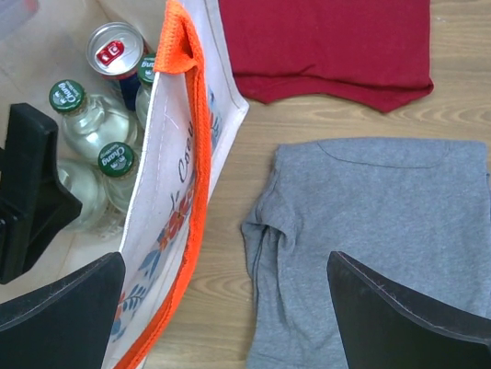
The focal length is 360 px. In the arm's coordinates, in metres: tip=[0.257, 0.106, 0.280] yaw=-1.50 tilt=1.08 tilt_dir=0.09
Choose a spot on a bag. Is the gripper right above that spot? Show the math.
Bag: pixel (197, 106)
Going straight down, the gripper lands at: (242, 279)
Offset right in the image ≈ -0.018 m
Offset up in the image ≈ 0.094 m
Image right, in the arm's axes = (cos(yaw), sin(yaw)) = (cos(-1.50), sin(-1.50)) = (0.071, -0.997)
Image up, in the arm's axes = (-sin(yaw), cos(yaw)) = (0.997, 0.071)
Move = offset right · image right + offset up · image up = -0.018 · (0.071, -0.997) + 0.094 · (0.997, 0.071) = (0.092, 0.025) m
New position = tip + move = (0.257, 0.106) + (0.092, 0.025) = (0.349, 0.131) m
Length of the move = √(0.092² + 0.025²) = 0.095 m
Lined up (within 0.02 m)? 0.095 ≥ 0.02, so no
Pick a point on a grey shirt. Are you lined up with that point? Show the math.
Grey shirt: pixel (404, 204)
Going straight down, the gripper lands at: (242, 279)
Offset right in the image ≈ 0.177 m
Offset up in the image ≈ 0.077 m
Image right, in the arm's axes = (cos(yaw), sin(yaw)) = (cos(-1.50), sin(-1.50)) = (0.071, -0.997)
Image up, in the arm's axes = (-sin(yaw), cos(yaw)) = (0.997, 0.071)
Move = offset right · image right + offset up · image up = 0.177 · (0.071, -0.997) + 0.077 · (0.997, 0.071) = (0.089, -0.171) m
New position = tip + move = (0.257, 0.106) + (0.089, -0.171) = (0.346, -0.065) m
Length of the move = √(0.089² + (-0.171)²) = 0.193 m
Lined up (within 0.02 m)? 0.193 ≥ 0.02, so no
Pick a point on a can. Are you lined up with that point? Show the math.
Can: pixel (116, 48)
Going straight down, the gripper lands at: (242, 279)
Offset right in the image ≈ -0.105 m
Offset up in the image ≈ 0.198 m
Image right, in the arm's axes = (cos(yaw), sin(yaw)) = (cos(-1.50), sin(-1.50)) = (0.071, -0.997)
Image up, in the arm's axes = (-sin(yaw), cos(yaw)) = (0.997, 0.071)
Move = offset right · image right + offset up · image up = -0.105 · (0.071, -0.997) + 0.198 · (0.997, 0.071) = (0.190, 0.119) m
New position = tip + move = (0.257, 0.106) + (0.190, 0.119) = (0.447, 0.225) m
Length of the move = √(0.190² + 0.119²) = 0.224 m
Lined up (within 0.02 m)? 0.224 ≥ 0.02, so no
